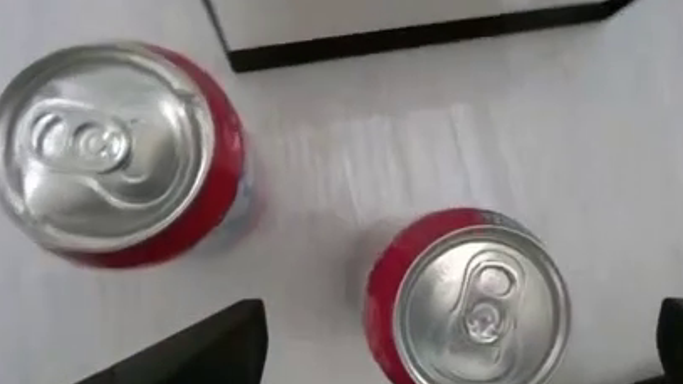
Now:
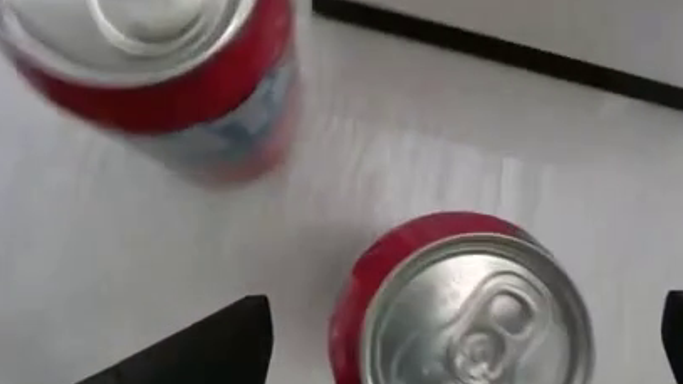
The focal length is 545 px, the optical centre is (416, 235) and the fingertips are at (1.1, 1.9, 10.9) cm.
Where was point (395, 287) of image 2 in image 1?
[409, 295]
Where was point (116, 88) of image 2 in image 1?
[141, 240]
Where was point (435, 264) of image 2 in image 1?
[430, 265]
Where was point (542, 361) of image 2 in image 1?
[537, 303]
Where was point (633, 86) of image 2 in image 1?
[526, 21]
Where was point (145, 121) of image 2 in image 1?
[170, 252]
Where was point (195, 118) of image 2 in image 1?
[203, 232]
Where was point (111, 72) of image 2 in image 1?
[133, 231]
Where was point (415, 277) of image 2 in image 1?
[420, 282]
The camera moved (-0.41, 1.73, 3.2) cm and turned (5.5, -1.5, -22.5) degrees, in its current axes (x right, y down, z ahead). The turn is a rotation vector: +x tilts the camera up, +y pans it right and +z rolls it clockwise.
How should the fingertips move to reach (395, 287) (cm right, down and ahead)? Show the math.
Match in image 1: (409, 295)
Lens distortion: small
With the camera's turn undone = (409, 295) rotated by (-5.5, 1.5, 22.5) degrees = (390, 343)
Shift in y = 343 - 287 = 56 px
Pixels from centre = 343 - 235 = 108 px
Depth = (focal length * move down - pixels from centre * move ahead) / shift = (545 * 1.73 - 108 * 3.2) / 56 = (942.85 - 345.6) / 56 = 597.25 / 56 = 10.7 cm
Right of the camera = (x - centre x) * depth / focal length = (395 - 416) * 10.7 / 545 = -0.4 cm
Down from the camera = (y - centre y) * depth / focal length = (287 - 235) * 10.7 / 545 = 1.0 cm
Offset = (right, down, depth) - fingertips = (-0.4, 1.0, 10.7) - (1.1, 1.9, 10.9) = (-1.5, -0.9, -0.2) cm
Would closing now pinch that exact spot? yes
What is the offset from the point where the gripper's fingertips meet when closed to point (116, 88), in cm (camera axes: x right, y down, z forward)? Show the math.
Match in image 1: (141, 240)
Lens distortion: small
With the camera's turn undone = (141, 240) rotated by (-5.5, 1.5, 22.5) degrees = (168, 189)
Shift in y = 189 - 88 = 101 px
Pixels from centre = 189 - 235 = -46 px
Depth = (focal length * move down - pixels from centre * move ahead) / shift = (545 * 1.73 - (-46) * 3.2) / 101 = (942.85 - (-147.2)) / 101 = 1090.05 / 101 = 10.8 cm
Right of the camera = (x - centre x) * depth / focal length = (116 - 416) * 10.8 / 545 = -5.9 cm
Down from the camera = (y - centre y) * depth / focal length = (88 - 235) * 10.8 / 545 = -2.9 cm
Offset = (right, down, depth) - fingertips = (-5.9, -2.9, 10.8) - (1.1, 1.9, 10.9) = (-7.0, -4.8, -0.1) cm
Would closing now pinch that exact spot? no
